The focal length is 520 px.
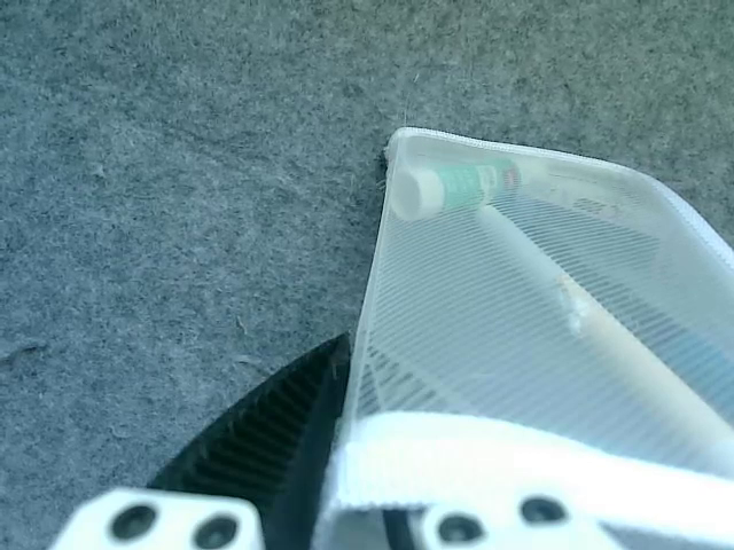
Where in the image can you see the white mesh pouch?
(505, 331)

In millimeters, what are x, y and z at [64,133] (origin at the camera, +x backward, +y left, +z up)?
(-258, 150, 70)

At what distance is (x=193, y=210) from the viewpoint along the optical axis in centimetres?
26.0

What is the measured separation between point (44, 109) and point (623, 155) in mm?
291

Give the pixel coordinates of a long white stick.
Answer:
[574, 309]

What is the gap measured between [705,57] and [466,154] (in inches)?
5.24

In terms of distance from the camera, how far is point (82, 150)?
0.848 ft

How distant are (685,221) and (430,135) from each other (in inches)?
5.27

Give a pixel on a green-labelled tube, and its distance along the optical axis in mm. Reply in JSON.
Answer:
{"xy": [452, 182], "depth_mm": 252}

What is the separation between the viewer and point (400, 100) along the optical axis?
0.261 m

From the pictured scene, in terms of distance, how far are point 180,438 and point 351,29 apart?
223mm

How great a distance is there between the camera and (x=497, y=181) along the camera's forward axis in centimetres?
25.5

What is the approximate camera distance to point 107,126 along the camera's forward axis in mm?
258

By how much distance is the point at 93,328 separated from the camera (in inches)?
10.30

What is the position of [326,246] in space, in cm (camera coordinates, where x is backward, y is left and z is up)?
(-26.2, 2.1, 1.4)

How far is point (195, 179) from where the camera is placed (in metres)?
0.260

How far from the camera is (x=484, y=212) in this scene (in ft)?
0.836
